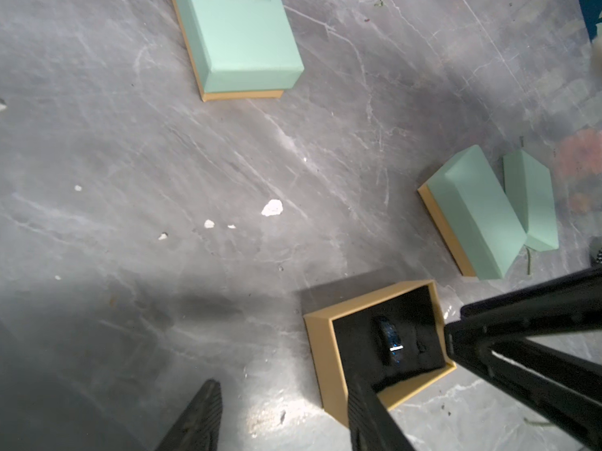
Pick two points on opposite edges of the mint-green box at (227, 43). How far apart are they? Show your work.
Real size ~ 5.3 cm
Edge pixels: (190, 55), (289, 25)
Size in the image = sqrt((289 - 190)**2 + (55 - 25)**2) = 103 px
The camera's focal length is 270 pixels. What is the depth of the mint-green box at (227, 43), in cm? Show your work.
Depth = focal length * real size / size in the image = 270 * 5.3 / 103 = 13.9 cm
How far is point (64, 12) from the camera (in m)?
0.12
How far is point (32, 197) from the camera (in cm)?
10.7
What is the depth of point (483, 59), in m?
0.29
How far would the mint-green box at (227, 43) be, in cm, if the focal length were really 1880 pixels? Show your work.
Depth = focal length * real size / size in the image = 1880 * 5.3 / 103 = 96.7 cm
